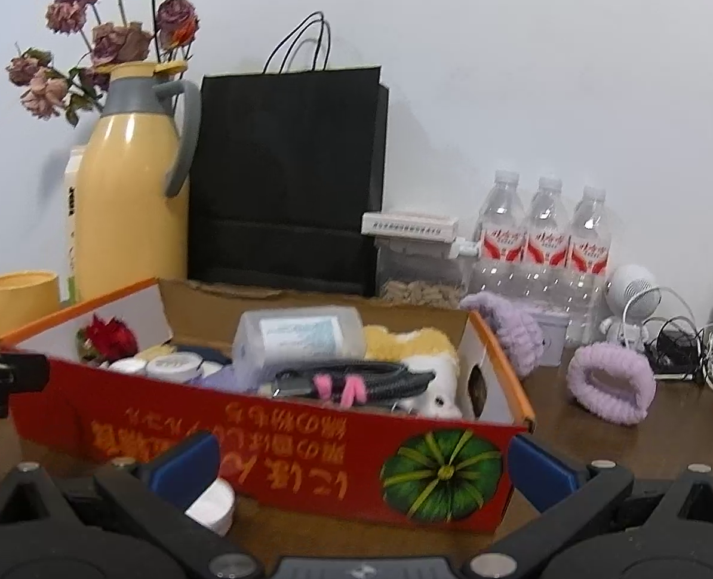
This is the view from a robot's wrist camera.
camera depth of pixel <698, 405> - 38.1 centimetres
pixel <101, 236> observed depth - 41.3 centimetres
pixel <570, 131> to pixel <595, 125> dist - 4.2 centimetres
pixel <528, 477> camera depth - 11.2 centimetres
